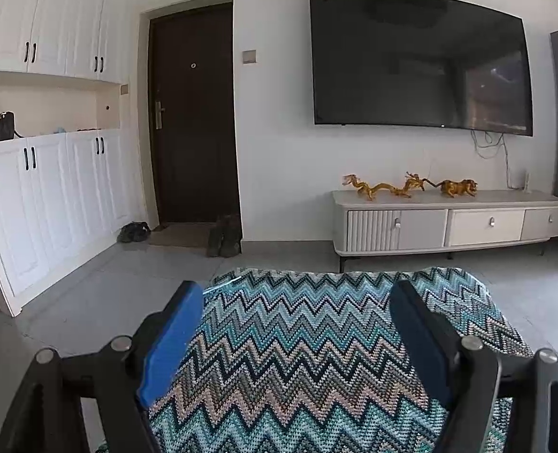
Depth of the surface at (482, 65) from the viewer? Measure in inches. 51.6
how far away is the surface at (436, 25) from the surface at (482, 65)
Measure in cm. 39.9
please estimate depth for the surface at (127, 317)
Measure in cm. 129.9
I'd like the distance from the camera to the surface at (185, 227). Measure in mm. 2500
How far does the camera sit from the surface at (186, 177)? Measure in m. 2.475
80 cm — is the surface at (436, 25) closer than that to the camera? No
